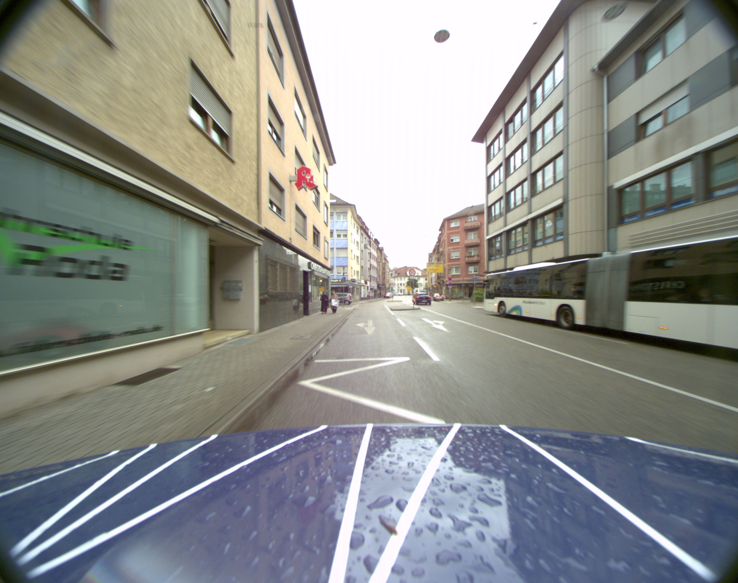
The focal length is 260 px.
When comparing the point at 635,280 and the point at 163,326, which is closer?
the point at 163,326

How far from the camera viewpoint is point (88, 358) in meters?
3.77

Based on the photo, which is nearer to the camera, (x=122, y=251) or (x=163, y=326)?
(x=122, y=251)

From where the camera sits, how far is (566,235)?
15.5m

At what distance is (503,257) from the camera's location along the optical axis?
23703mm

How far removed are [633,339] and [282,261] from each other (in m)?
13.8

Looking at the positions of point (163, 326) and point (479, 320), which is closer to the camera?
point (163, 326)

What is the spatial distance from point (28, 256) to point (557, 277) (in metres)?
17.7

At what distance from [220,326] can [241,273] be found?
199 centimetres

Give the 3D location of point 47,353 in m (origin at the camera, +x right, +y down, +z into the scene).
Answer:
(-4.05, 0.73, 3.24)

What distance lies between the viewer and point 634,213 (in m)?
12.9

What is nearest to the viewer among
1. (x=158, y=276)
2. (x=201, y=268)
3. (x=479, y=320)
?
(x=158, y=276)

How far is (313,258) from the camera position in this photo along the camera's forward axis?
1798 cm

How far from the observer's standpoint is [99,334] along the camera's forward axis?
3.89m

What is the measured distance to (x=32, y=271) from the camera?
3.10 meters

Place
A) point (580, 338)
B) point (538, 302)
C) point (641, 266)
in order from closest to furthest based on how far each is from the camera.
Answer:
point (641, 266), point (580, 338), point (538, 302)

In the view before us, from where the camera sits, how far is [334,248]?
3971 centimetres

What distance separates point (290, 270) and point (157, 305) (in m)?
8.05

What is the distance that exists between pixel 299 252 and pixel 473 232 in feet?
144

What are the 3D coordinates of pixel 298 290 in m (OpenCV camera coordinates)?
(-3.90, -0.23, 14.06)

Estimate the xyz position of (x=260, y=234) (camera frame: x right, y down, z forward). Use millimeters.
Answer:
(-4007, -2180, 9399)

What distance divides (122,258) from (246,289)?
185 inches

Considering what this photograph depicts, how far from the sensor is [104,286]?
155 inches
